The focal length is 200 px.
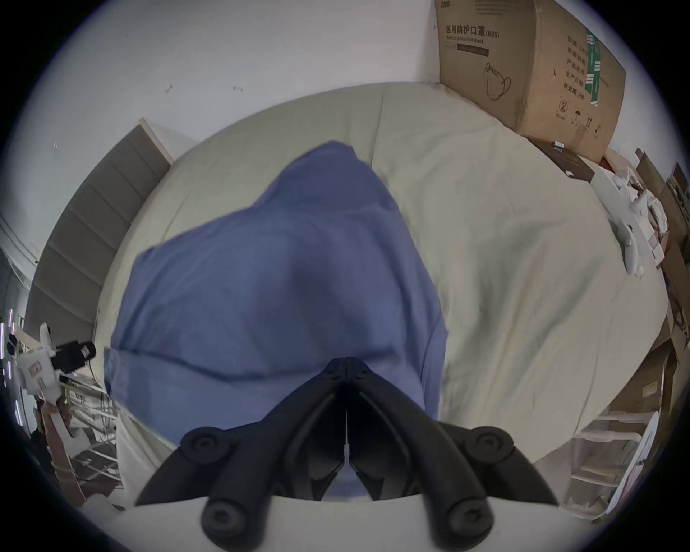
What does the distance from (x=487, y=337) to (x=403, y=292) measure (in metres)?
0.097

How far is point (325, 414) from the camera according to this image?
0.068 meters

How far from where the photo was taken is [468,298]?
0.598ft

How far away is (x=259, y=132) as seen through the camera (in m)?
0.519

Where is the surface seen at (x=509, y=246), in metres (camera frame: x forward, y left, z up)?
(0.196, -0.202, 0.036)

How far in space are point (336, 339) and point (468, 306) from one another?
0.442 ft

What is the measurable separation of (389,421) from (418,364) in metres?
0.124

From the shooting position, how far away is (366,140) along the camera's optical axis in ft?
1.140

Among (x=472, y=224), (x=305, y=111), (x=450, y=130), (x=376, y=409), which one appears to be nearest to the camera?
(x=376, y=409)

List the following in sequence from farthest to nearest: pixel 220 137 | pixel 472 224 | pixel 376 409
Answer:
pixel 220 137, pixel 472 224, pixel 376 409

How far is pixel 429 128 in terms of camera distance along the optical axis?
0.343 meters

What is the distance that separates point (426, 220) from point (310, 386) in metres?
0.226

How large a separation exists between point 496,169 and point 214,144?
3.126 feet

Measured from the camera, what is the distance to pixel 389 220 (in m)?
0.221

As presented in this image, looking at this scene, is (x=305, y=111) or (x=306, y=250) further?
(x=305, y=111)

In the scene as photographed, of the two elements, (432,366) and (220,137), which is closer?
(432,366)

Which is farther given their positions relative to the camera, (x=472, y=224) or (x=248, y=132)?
(x=248, y=132)

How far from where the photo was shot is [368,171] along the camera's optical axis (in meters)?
0.287

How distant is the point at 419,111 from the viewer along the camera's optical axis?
40.0 centimetres

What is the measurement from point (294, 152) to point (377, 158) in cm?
18.8

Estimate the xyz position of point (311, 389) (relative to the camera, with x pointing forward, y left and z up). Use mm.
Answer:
(76, 14, -47)

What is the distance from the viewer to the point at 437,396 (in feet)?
0.489

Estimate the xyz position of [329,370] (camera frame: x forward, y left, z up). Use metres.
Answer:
(0.091, 0.008, -0.045)
